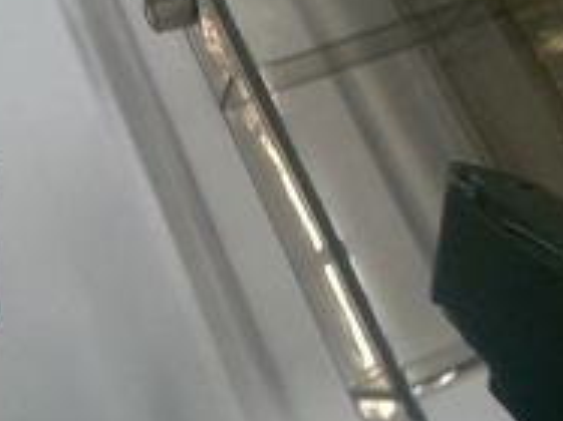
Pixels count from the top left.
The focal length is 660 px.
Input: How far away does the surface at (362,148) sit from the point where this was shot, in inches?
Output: about 8.1 in
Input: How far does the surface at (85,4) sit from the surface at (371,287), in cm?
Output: about 11.6 cm
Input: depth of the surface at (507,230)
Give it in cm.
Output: about 9.0 cm
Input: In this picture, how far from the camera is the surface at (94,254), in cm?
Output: about 16.5 cm
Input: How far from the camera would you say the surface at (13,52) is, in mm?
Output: about 171 mm
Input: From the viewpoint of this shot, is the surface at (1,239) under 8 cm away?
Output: nope
